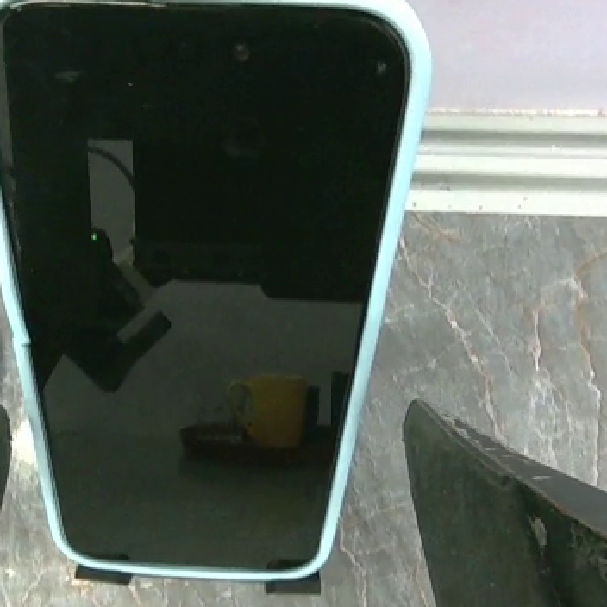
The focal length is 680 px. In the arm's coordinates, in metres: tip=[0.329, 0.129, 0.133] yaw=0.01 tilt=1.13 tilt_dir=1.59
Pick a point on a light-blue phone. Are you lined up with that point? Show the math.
Light-blue phone: pixel (195, 269)
Going straight down, the gripper lands at: (206, 426)
Offset right in the picture ≈ -0.002 m
Offset up in the picture ≈ 0.027 m
Picture right, in the arm's axes = (cos(yaw), sin(yaw)) = (cos(0.01), sin(0.01)) = (1.000, 0.010)
Picture up, in the arm's axes = (-sin(yaw), cos(yaw)) = (-0.010, 1.000)
Move = offset right * picture right + offset up * picture up = -0.002 * (1.000, 0.010) + 0.027 * (-0.010, 1.000) = (-0.002, 0.027) m
Target = tip + move = (0.329, 0.129) + (-0.002, 0.027) = (0.327, 0.156) m
Length of the move = sqrt((-0.002)^2 + 0.027^2) = 0.027 m
Lined up (within 0.02 m)? 0.027 >= 0.02, so no
